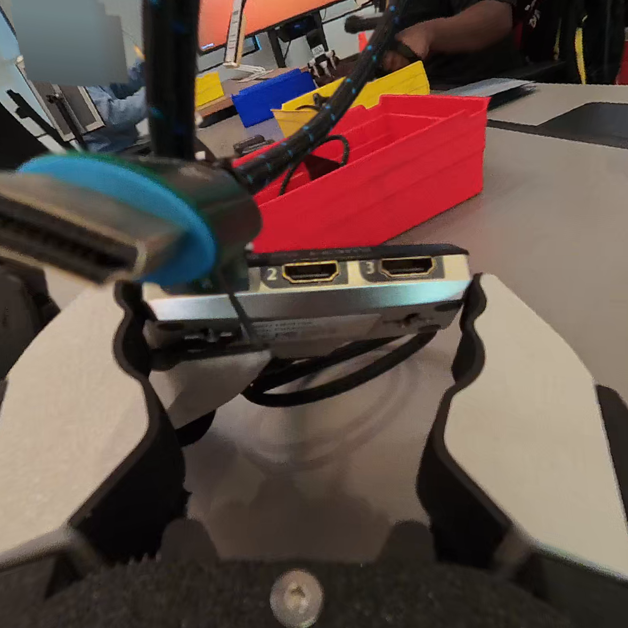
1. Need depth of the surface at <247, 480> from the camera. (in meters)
0.285 meters
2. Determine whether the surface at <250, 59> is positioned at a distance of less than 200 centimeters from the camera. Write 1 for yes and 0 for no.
0
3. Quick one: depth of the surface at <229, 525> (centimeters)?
26.3 centimeters
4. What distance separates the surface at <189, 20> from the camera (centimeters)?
6.9 centimeters
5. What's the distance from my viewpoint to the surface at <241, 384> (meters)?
0.134 meters
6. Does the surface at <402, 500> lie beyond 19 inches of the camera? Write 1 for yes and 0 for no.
0
